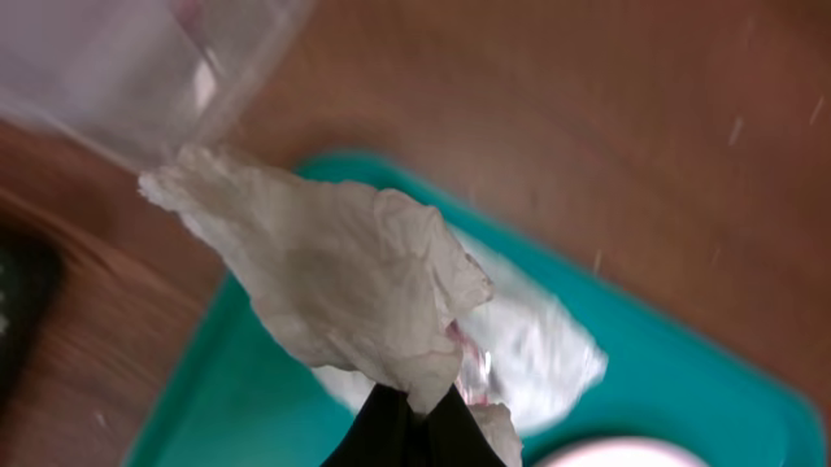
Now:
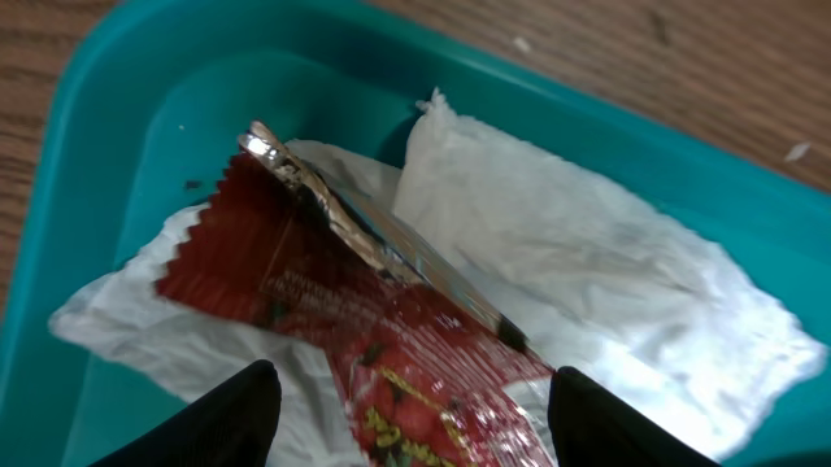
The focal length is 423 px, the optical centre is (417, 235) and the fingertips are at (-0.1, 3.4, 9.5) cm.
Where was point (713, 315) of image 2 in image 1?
[546, 330]
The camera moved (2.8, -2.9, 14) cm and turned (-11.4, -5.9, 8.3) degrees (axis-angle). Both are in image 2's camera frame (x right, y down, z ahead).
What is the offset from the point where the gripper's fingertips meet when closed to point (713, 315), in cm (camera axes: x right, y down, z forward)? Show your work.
In image 1: (546, 330)
Lens distortion: small
Corrected for the turn = (546, 330) rotated by (11.4, 5.9, -8.3) degrees = (599, 223)
Shift in x = 599 - 713 = -114 px
Pixels from centre = 599 - 417 = 182 px
Depth = (focal length * move right - pixels from centre * move ahead) / shift = (423 * 2.8 - 182 * 14) / (-114) = (1184.4 - 2548) / (-114) = -1363.6 / (-114) = 12.0 cm
Right of the camera = (x - centre x) * depth / focal length = (713 - 417) * 12.0 / 423 = 8.4 cm
Down from the camera = (y - centre y) * depth / focal length = (315 - 235) * 12.0 / 423 = 2.3 cm
From the fingertips = (right, down, depth) - fingertips = (8.4, 2.3, 12.0) - (-0.1, 3.4, 9.5) = (8.5, -1.1, 2.5) cm
Between the fingers? no
